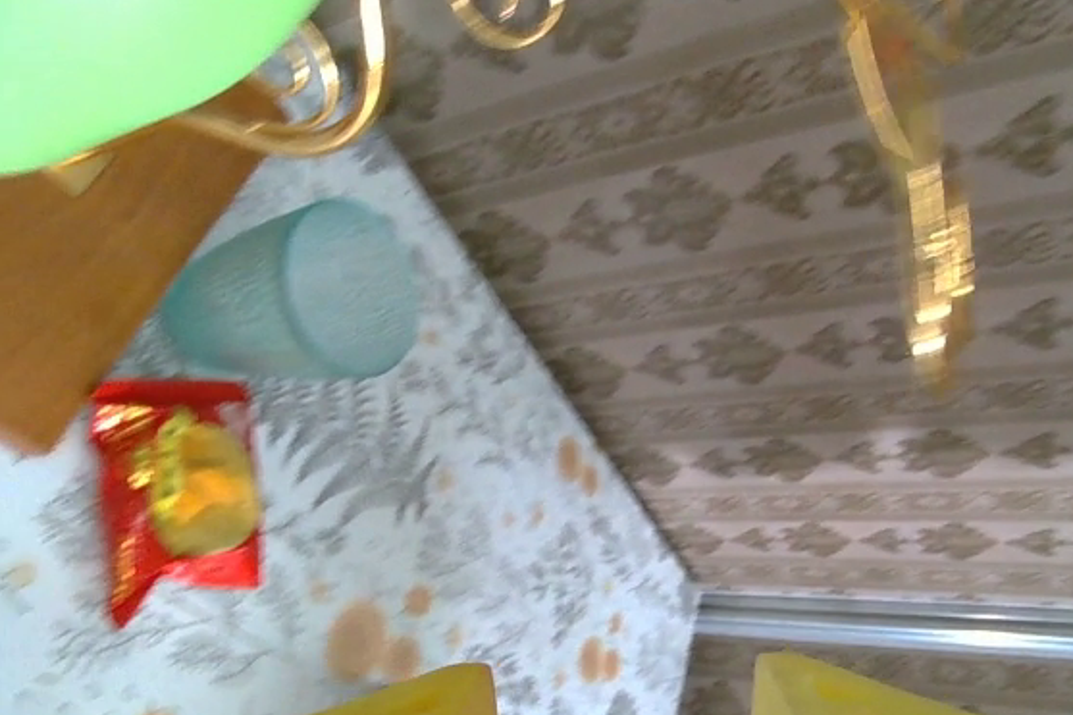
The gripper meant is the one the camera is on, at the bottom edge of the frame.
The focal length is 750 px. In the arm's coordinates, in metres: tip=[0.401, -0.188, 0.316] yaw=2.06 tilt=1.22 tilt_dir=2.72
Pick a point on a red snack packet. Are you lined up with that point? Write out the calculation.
Red snack packet: pixel (178, 496)
Going straight down, the gripper lands: left of the image
Gap right in the image ~ 0.116 m
Gap up in the image ~ 0.041 m
Image right, in the arm's axes = (cos(yaw), sin(yaw)) = (cos(2.06), sin(2.06)) = (-0.470, 0.883)
Image up, in the arm's axes = (-sin(yaw), cos(yaw)) = (-0.883, -0.470)
Move = gap right * image right + gap up * image up = 0.116 * (-0.470, 0.883) + 0.041 * (-0.883, -0.470) = (-0.091, 0.083) m
Target = tip + move = (0.401, -0.188) + (-0.091, 0.083) = (0.310, -0.105) m
Distance to move = sqrt((-0.091)**2 + 0.083**2) = 0.123 m
Lined up (within 0.02 m)? 0.123 >= 0.02, so no
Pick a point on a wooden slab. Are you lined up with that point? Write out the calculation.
Wooden slab: pixel (79, 266)
Going straight down, the gripper lands: left of the image
Gap right in the image ~ 0.073 m
Gap up in the image ~ 0.131 m
Image right, in the arm's axes = (cos(yaw), sin(yaw)) = (cos(2.06), sin(2.06)) = (-0.470, 0.883)
Image up, in the arm's axes = (-sin(yaw), cos(yaw)) = (-0.883, -0.470)
Move = gap right * image right + gap up * image up = 0.073 * (-0.470, 0.883) + 0.131 * (-0.883, -0.470) = (-0.150, 0.003) m
Target = tip + move = (0.401, -0.188) + (-0.150, 0.003) = (0.251, -0.185) m
Distance to move = sqrt((-0.150)**2 + 0.003**2) = 0.150 m
Lined up (within 0.02 m)? 0.150 >= 0.02, so no
